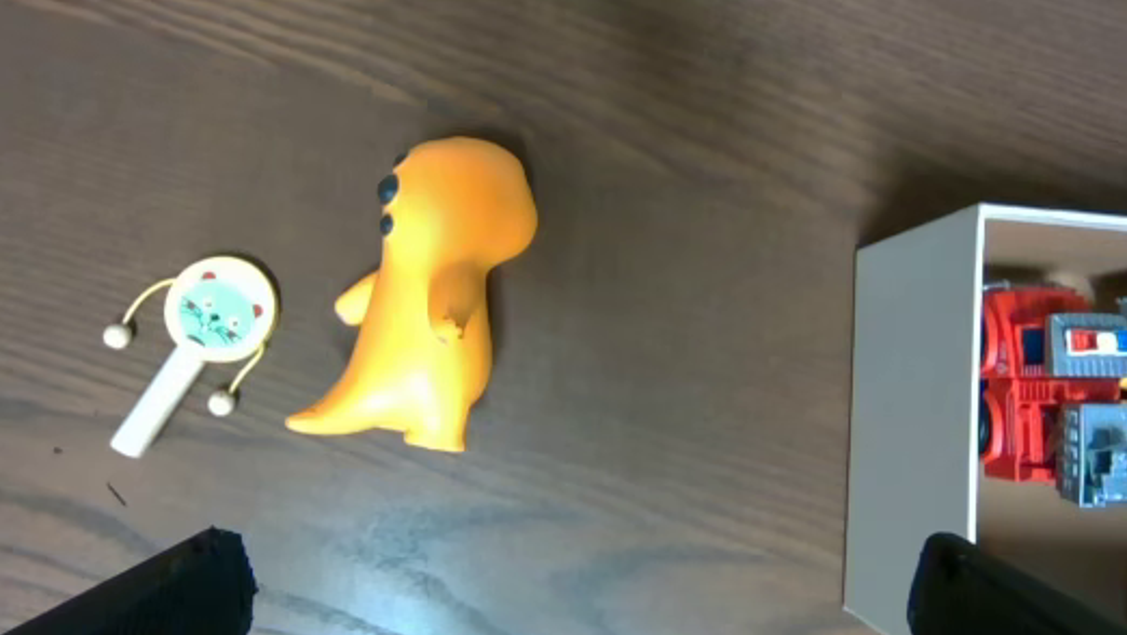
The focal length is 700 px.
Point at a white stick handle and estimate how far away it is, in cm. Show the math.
Location: (180, 372)
Endpoints: (123, 452), (191, 355)
Size in the image = sqrt((191 - 123)^2 + (452 - 355)^2) = 118 px
Physical size ≈ 5.4 cm
Distance from the camera = focal length * physical size / size in the image = 700 * 5.4 / 118 = 32.0 cm
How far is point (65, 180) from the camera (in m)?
0.338
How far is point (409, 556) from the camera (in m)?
0.339
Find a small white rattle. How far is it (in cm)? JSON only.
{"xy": [223, 296], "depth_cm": 33.3}
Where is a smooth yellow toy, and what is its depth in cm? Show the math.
Location: (458, 223)
Endpoints: (379, 425), (480, 140)
Size in the image = sqrt((480 - 379)^2 + (425 - 140)^2) = 302 px
Physical size ≈ 13.0 cm
Distance from the camera = focal length * physical size / size in the image = 700 * 13.0 / 302 = 30.1 cm
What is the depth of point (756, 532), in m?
0.356
